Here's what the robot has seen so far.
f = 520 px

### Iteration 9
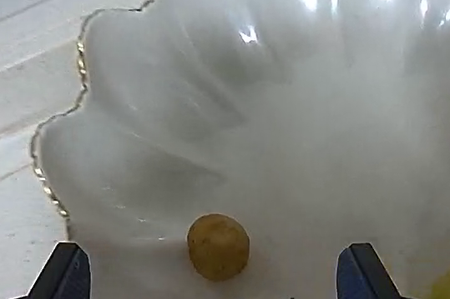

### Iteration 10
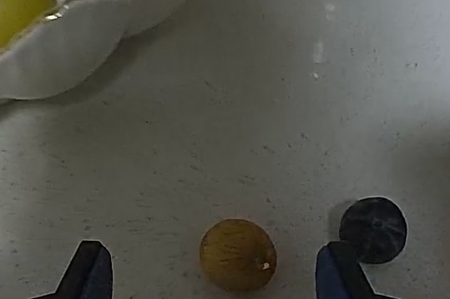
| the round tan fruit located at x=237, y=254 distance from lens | 146mm |
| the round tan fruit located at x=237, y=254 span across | 23mm |
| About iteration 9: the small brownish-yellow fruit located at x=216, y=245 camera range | 205mm |
